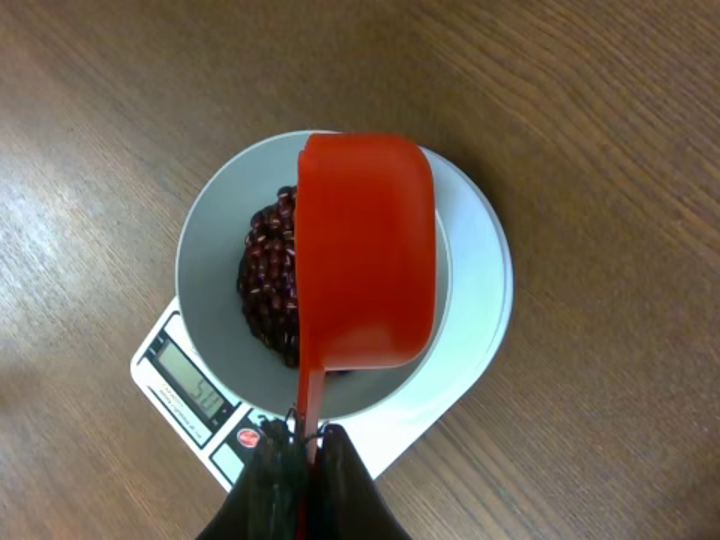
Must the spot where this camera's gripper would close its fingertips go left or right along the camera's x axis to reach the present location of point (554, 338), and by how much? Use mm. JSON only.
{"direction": "right", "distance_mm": 107}

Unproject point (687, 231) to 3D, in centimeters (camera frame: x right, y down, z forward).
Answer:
(15.5, -1.8, 24.7)

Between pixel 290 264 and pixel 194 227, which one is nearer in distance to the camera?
pixel 194 227

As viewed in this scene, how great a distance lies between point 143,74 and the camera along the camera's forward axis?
1.043ft

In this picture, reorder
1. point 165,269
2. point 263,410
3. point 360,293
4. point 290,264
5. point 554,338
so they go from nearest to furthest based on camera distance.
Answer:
point 360,293 < point 263,410 < point 290,264 < point 554,338 < point 165,269

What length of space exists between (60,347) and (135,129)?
0.541 ft

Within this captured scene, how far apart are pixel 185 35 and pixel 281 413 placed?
255 mm

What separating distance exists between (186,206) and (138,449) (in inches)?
6.57

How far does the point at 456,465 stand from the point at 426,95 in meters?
0.20

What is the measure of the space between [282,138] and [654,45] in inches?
7.53

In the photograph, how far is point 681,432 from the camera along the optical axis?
0.24 metres

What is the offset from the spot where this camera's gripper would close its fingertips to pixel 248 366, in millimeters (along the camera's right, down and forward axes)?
(-43, 11, 129)

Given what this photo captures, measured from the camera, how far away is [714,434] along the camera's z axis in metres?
0.24

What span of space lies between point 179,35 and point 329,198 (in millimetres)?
287

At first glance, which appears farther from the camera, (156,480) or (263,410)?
(156,480)

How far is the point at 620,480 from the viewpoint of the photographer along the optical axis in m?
0.25

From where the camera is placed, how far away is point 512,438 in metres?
0.26

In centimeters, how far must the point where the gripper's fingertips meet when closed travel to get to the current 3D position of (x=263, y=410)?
11.6

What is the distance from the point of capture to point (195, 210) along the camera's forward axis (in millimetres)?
211

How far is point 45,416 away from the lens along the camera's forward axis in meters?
0.33

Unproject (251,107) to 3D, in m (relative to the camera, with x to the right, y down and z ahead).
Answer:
(-0.069, -0.102, 0.299)

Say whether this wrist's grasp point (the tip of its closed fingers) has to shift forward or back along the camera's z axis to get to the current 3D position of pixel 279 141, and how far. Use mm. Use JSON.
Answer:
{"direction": "forward", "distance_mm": 109}

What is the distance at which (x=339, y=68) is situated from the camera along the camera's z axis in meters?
0.29

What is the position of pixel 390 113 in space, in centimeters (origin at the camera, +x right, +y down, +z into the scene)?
(1.7, -8.9, 27.9)

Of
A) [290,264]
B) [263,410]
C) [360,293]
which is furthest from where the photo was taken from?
[290,264]

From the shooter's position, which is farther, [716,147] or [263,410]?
[716,147]

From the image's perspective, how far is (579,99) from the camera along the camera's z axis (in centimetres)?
25.8
